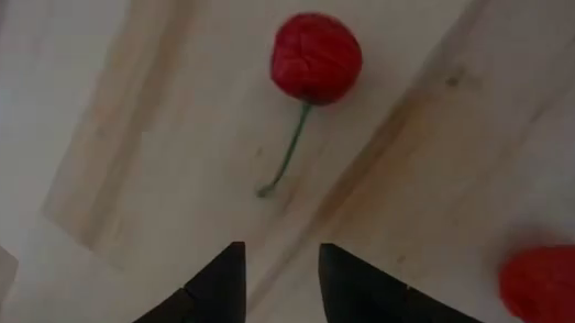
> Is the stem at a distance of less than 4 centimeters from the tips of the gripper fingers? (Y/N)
Y.
